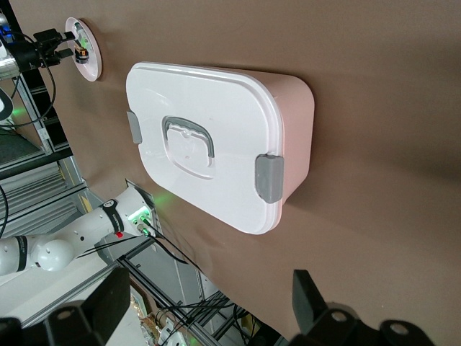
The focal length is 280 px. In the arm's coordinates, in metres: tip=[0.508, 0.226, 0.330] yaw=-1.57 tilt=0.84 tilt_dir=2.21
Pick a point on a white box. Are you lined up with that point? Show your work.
White box: pixel (209, 159)
Going straight down, the gripper lands at: (387, 115)
Gap right in the image ≈ -0.188 m
Gap up in the image ≈ -0.073 m
Image right, in the arm's axes = (cos(yaw), sin(yaw)) = (cos(-1.57), sin(-1.57)) = (0.001, -1.000)
Image up, in the arm's axes = (-sin(yaw), cos(yaw)) = (1.000, 0.001)
Move = gap right × image right + gap up × image up = -0.188 × (0.001, -1.000) + (-0.073) × (1.000, 0.001) = (-0.073, 0.188) m
Target = tip + move = (0.508, 0.226) + (-0.073, 0.188) = (0.435, 0.414) m
Length of the move = √((-0.073)² + 0.188²) = 0.202 m
Lined up (within 0.02 m)? 0.202 ≥ 0.02, so no
